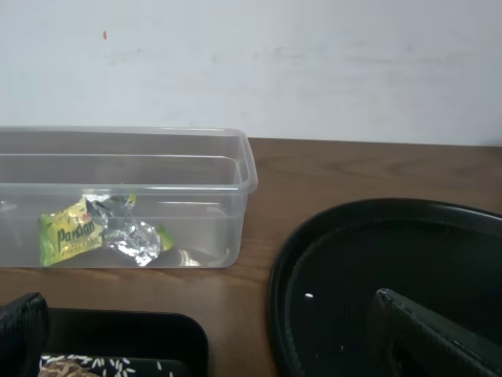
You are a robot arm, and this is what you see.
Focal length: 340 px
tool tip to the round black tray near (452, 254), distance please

36.4 centimeters.

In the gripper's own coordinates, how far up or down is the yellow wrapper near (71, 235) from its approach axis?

Down 9.8 centimeters.

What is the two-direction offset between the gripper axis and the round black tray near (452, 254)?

Right 25.4 centimeters; down 14.4 centimeters.

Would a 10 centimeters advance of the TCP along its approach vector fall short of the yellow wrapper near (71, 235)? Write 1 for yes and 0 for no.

1

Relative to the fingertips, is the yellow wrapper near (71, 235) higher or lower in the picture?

Higher.

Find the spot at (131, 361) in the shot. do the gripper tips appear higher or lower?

Higher.

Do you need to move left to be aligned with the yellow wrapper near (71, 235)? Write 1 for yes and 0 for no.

1

